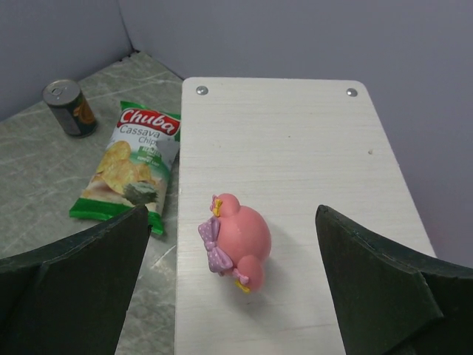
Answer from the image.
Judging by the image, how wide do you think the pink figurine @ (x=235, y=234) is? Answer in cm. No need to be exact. Looks like 4 centimeters.
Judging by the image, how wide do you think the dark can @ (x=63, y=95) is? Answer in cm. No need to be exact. Looks like 7 centimeters.
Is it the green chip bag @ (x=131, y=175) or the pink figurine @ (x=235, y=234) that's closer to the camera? It looks like the pink figurine is nearer.
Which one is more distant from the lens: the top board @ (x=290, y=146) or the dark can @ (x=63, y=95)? Looks like the dark can.
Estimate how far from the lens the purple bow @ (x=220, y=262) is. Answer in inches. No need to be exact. I'd estimate 6 inches.
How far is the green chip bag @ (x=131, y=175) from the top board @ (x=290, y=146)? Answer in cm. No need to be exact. The distance is about 37 centimeters.
